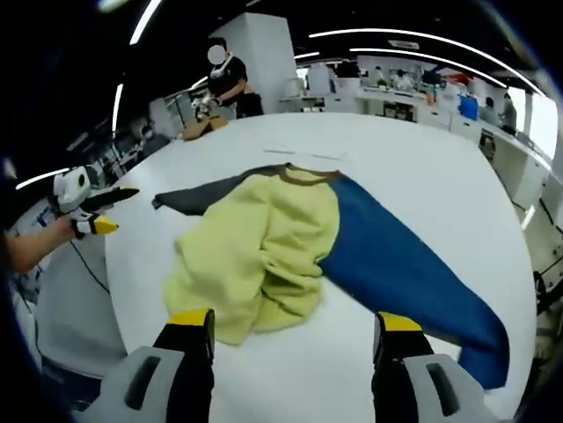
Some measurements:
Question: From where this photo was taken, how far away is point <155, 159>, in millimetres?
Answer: ~1053 mm.

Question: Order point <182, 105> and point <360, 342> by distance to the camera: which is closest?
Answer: Point <360, 342>.

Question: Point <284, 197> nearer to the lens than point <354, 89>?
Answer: Yes.

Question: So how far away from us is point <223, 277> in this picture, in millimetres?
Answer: ~177 mm.

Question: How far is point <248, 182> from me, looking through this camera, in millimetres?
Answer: ~346 mm.

